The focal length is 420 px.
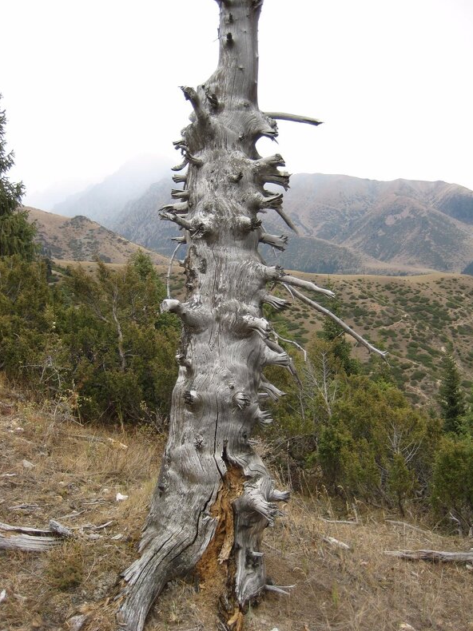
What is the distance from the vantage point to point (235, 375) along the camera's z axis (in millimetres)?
2505

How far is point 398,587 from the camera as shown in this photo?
2807 millimetres

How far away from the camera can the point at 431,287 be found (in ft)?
182

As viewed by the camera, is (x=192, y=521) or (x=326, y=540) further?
(x=326, y=540)

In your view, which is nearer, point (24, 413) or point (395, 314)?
point (24, 413)

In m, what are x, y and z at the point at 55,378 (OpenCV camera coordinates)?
(-2.69, 0.95, 6.24)

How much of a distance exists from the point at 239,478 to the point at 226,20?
355 centimetres

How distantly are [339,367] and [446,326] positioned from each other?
1354 inches

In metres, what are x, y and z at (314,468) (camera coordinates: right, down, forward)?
(1.27, 2.50, 6.83)

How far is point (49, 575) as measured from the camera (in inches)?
86.1

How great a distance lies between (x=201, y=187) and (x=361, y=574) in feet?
9.68

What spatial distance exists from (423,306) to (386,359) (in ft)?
163

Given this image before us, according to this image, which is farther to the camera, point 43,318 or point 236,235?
point 43,318

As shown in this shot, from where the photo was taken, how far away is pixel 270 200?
2989mm

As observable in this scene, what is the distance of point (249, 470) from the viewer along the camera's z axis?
236cm

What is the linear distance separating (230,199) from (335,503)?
16.1 feet

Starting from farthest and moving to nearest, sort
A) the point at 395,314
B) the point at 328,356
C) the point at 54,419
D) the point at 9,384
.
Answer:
the point at 395,314, the point at 328,356, the point at 9,384, the point at 54,419

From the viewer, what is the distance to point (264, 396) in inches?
108

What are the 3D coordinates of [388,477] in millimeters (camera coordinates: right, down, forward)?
(2087, 2219, 5738)

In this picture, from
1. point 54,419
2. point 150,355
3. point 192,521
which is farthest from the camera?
point 150,355

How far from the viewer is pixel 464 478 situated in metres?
5.02

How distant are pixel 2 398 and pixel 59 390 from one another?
0.78 meters

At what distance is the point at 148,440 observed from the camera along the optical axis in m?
5.87
